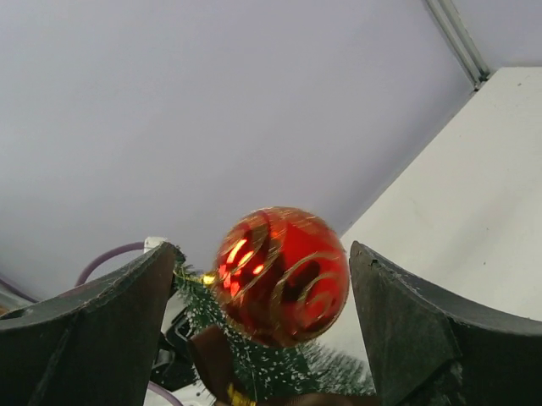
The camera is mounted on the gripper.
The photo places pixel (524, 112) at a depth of 58.4cm.
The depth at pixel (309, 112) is 69.5cm.
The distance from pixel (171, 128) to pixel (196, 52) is 14.8cm.
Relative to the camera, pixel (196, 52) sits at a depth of 59.8cm.
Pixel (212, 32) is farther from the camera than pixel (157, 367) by 20.1cm.
